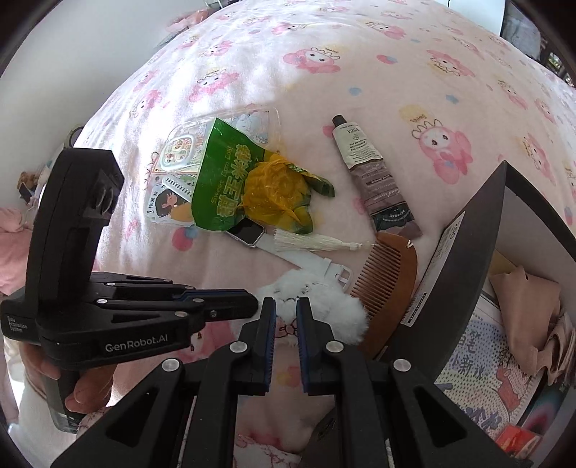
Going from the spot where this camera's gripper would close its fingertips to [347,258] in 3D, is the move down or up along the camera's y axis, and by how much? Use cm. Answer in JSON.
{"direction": "up", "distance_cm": 2.7}

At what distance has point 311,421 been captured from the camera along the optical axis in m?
0.148

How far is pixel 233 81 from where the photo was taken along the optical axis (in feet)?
0.846

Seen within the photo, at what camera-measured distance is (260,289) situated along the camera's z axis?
173mm

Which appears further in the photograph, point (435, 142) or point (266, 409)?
point (435, 142)

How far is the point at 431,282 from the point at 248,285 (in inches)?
5.91

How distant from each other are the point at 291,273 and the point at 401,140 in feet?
0.568

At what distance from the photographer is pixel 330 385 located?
0.064m

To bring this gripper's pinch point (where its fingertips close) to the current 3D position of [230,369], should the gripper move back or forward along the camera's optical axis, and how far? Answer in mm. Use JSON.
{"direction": "back", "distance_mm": 65}

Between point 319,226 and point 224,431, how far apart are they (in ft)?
0.568

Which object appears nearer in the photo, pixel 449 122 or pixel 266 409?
pixel 266 409

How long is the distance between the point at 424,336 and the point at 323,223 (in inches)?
5.01

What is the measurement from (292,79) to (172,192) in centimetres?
21.4

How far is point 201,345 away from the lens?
18.2cm

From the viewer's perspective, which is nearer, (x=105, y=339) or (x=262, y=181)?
(x=105, y=339)

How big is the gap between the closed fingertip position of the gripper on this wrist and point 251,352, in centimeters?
5.4

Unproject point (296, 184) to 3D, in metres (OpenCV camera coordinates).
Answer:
(0.011, -0.058, 0.199)

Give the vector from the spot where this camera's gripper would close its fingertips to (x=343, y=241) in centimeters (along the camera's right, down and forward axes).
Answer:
(4.8, -4.1, 5.6)

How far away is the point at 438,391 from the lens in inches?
1.82

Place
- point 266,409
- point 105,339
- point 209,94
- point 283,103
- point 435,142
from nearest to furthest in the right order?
point 105,339, point 266,409, point 435,142, point 283,103, point 209,94

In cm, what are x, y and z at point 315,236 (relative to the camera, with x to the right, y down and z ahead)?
(2.5, -0.9, 18.5)

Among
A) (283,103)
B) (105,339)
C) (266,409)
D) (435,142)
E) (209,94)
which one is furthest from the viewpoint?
(209,94)

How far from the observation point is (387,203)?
6.92 inches

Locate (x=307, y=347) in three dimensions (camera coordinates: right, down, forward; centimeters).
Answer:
(0.9, 3.9, 7.8)

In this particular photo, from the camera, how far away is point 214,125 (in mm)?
187

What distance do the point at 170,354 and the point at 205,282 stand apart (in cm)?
8.7

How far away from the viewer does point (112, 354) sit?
6.8 centimetres
